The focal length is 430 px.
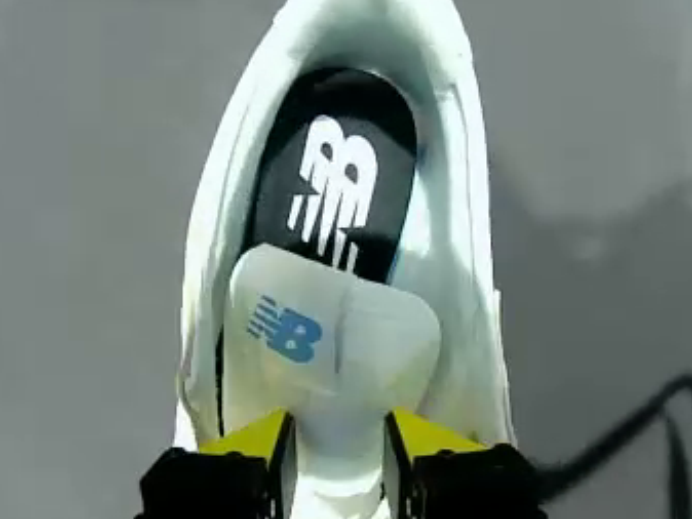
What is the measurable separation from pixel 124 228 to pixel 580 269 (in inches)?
9.13

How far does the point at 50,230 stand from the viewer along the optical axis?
0.673 ft

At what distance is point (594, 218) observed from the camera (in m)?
0.197

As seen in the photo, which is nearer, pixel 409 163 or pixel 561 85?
pixel 409 163

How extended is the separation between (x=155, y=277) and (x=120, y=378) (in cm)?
5.8

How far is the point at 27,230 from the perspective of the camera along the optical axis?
0.674 feet

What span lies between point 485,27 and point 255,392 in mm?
209

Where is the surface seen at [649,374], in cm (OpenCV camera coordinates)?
(16.8, 6.4, 19.2)

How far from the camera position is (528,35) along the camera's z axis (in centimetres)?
20.1

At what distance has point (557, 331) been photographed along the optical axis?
195mm

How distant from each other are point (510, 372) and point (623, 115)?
0.504ft

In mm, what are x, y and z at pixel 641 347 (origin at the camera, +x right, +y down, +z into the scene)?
(160, 48, 193)

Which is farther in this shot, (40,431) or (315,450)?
(40,431)

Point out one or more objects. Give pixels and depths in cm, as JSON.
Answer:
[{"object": "dark insole", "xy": [331, 183], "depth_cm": 16.1}, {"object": "tongue", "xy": [313, 343], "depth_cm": 11.3}]

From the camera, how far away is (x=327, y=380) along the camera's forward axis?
0.368 feet

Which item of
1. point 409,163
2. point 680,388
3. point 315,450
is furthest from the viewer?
point 680,388

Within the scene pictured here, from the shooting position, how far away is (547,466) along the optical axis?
0.632 ft

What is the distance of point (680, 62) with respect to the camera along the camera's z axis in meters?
0.197
